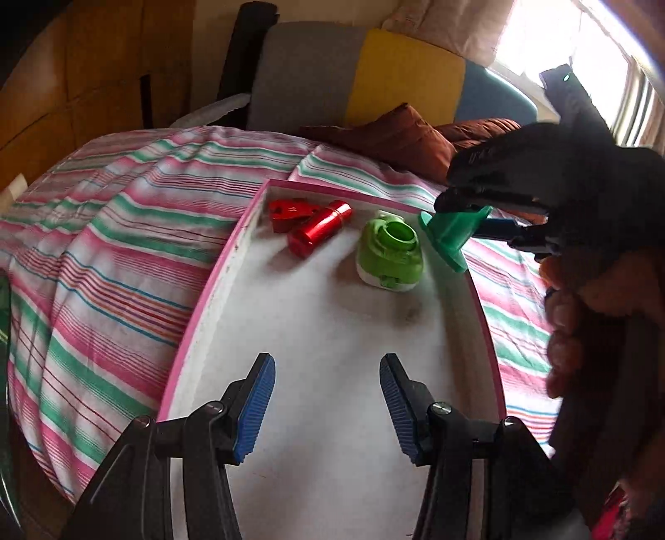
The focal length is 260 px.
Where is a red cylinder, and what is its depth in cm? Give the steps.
Position in the image: (328, 220)
Opposite edges: (310, 217), (328, 237)
Size in the image = sqrt((328 - 310)^2 + (237 - 217)^2) = 27 px
Physical size: about 2.3 cm
Distance = focal length * physical size / size in the image = 260 * 2.3 / 27 = 22.1 cm
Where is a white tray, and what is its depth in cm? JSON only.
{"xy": [326, 469], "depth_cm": 11.4}
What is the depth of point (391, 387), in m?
0.098
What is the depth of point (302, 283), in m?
0.191
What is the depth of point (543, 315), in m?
0.237
